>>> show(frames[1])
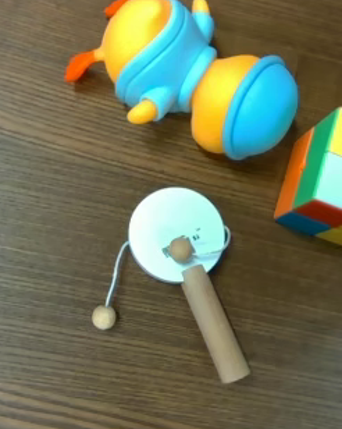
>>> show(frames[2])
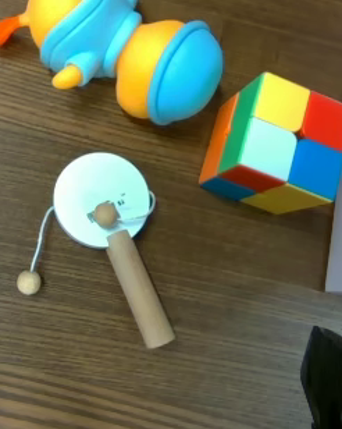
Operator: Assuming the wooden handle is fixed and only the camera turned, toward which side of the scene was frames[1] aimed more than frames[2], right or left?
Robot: Left
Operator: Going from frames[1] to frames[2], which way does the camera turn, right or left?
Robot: Right
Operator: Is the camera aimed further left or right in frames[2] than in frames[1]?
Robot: Right
